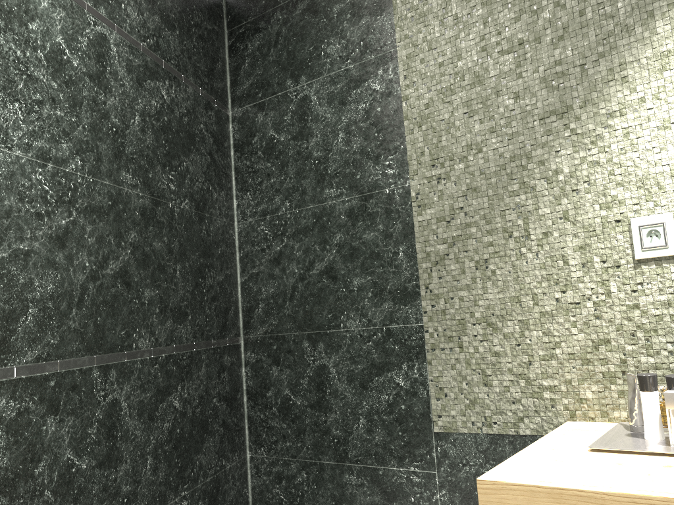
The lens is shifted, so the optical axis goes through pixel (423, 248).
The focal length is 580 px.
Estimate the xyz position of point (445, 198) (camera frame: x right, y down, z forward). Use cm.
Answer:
(8, -19, 217)

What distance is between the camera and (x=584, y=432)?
5.59 ft

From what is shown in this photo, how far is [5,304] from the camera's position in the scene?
142cm

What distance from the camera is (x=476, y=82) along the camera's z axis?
2114mm

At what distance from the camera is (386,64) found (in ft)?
7.71

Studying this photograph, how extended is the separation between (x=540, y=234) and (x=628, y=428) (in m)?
0.67

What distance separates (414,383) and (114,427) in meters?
1.02

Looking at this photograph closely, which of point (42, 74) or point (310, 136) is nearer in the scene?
point (42, 74)

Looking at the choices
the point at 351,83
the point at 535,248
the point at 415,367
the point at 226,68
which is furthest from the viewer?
the point at 226,68

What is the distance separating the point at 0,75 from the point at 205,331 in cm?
123

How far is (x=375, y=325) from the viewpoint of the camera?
232cm

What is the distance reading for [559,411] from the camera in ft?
6.21

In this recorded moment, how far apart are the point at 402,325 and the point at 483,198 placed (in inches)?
23.5

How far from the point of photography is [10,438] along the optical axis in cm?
140

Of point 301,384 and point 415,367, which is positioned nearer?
point 415,367

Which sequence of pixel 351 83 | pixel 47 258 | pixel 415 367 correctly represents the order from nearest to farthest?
pixel 47 258, pixel 415 367, pixel 351 83

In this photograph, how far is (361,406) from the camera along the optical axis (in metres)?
2.34

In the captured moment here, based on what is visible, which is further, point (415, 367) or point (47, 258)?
point (415, 367)

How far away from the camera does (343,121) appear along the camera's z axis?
8.08 feet

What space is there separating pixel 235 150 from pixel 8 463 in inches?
69.4

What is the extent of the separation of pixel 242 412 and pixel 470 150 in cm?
162

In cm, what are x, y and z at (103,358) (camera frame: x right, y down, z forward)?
(-98, 34, 176)

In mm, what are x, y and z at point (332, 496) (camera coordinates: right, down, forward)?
(-383, 1039, 2408)
